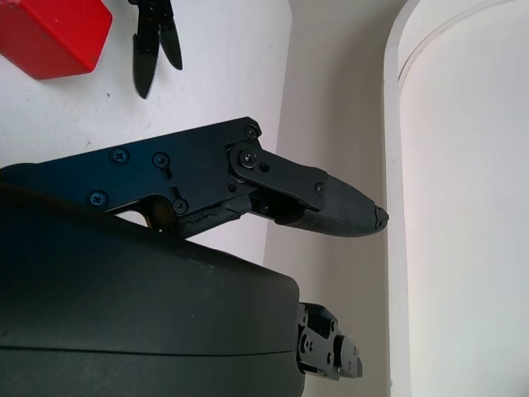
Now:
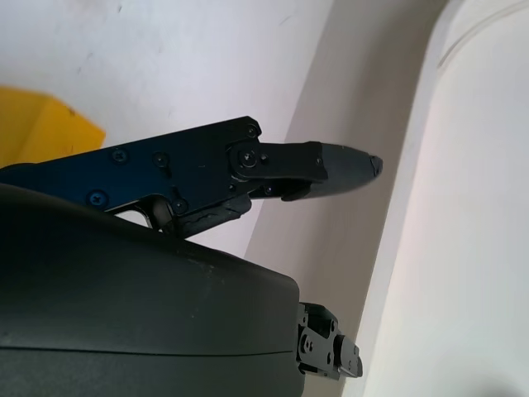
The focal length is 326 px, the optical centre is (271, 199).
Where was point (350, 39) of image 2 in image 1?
[310, 75]
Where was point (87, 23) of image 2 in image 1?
[76, 114]
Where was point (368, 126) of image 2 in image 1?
[346, 151]
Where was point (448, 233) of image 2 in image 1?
[448, 238]
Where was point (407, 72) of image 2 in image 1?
[370, 95]
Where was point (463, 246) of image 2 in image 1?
[465, 247]
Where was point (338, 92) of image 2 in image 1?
[310, 125]
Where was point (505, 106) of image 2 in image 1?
[466, 108]
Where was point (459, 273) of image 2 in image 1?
[469, 275]
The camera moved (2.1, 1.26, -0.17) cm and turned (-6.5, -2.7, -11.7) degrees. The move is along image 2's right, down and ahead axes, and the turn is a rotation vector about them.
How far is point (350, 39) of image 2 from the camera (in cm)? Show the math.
In image 1: (310, 75)
Lens distortion: small
With the camera's turn undone = (310, 75) rotated by (6.5, 2.7, 11.7) degrees = (358, 42)
Disparity in x = 358 - 350 = 8 px, too small to triangulate
Estimated depth ≈ 89.6 cm
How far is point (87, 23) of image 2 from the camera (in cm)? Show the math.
In image 1: (76, 114)
Lens distortion: small
With the camera's turn undone = (76, 114) rotated by (6.5, 2.7, 11.7) degrees = (114, 39)
Disparity in x = 114 - 87 = 27 px
Pixels from centre = 114 - 271 = -157 px
Depth = (focal length * move right - pixels from centre * move ahead) / disparity = (326 * 2.1 - (-157) * (-0.17)) / 27 = (684.6 - 26.69) / 27 = 657.91 / 27 = 24.4 cm
